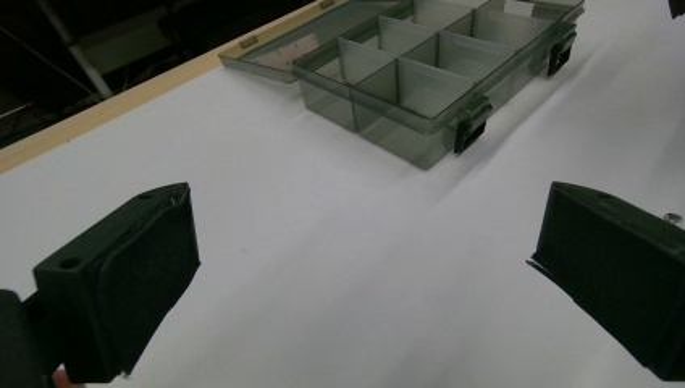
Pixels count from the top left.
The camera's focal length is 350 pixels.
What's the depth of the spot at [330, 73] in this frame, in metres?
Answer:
0.292
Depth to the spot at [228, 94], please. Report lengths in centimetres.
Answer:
33.1
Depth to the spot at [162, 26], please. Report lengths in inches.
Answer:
44.9
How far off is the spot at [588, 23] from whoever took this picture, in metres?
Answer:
0.330
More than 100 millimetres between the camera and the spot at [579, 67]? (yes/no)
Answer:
Yes
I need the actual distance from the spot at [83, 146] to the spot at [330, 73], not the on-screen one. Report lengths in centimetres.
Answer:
22.6
